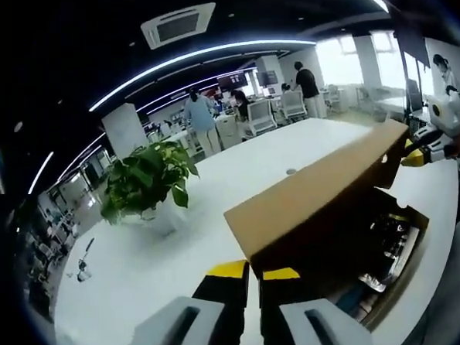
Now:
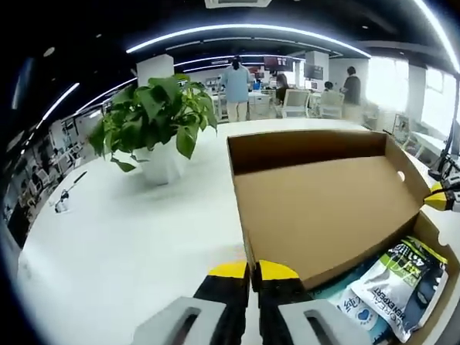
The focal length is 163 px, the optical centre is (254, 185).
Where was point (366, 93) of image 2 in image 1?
[323, 79]
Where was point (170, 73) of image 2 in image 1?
[136, 120]
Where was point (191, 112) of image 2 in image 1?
[174, 167]
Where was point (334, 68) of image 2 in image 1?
[285, 66]
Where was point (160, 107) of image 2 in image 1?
[152, 177]
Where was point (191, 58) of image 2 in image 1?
[150, 99]
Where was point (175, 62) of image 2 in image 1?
[136, 107]
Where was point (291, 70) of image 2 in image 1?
[245, 83]
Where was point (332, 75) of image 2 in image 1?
[286, 73]
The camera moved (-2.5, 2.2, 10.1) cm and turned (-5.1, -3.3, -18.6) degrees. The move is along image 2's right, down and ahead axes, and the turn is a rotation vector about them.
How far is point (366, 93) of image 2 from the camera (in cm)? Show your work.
Match in image 1: (323, 79)
Lens distortion: too large to triangulate
Depth ≈ 335.6 cm
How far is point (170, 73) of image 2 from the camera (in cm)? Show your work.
Match in image 1: (136, 120)
Lens distortion: too large to triangulate
Depth ≈ 381.8 cm
